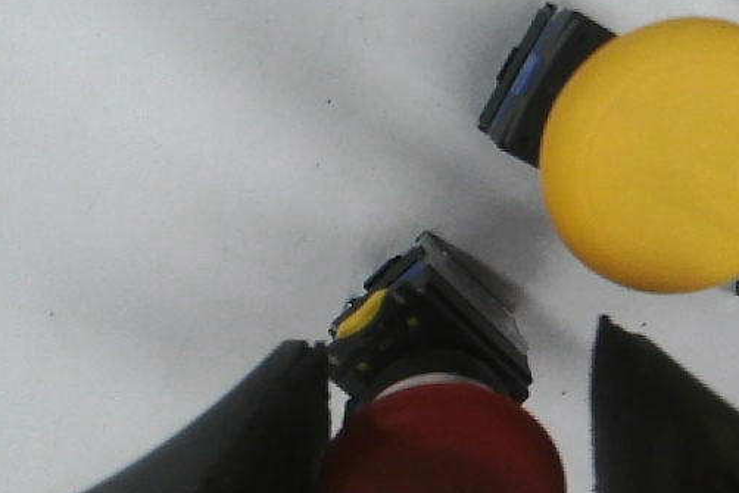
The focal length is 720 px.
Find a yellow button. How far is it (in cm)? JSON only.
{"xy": [680, 162], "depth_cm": 9.6}
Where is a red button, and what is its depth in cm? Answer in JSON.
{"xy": [445, 477], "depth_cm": 10.7}
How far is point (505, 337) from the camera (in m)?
0.158
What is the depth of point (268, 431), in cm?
9.3
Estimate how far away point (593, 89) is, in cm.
9.5
